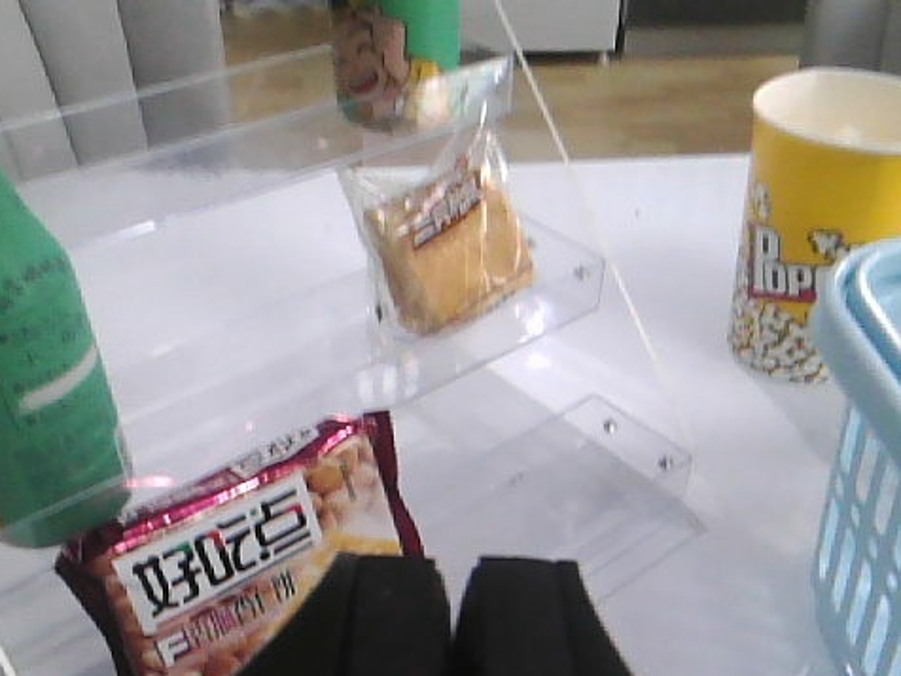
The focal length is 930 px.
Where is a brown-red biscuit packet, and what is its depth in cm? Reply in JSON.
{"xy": [194, 578], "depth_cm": 35.6}
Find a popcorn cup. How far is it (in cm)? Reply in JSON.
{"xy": [854, 146], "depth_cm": 49.4}
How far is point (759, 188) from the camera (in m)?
0.56
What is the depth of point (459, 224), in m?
0.46
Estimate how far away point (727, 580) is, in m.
0.49
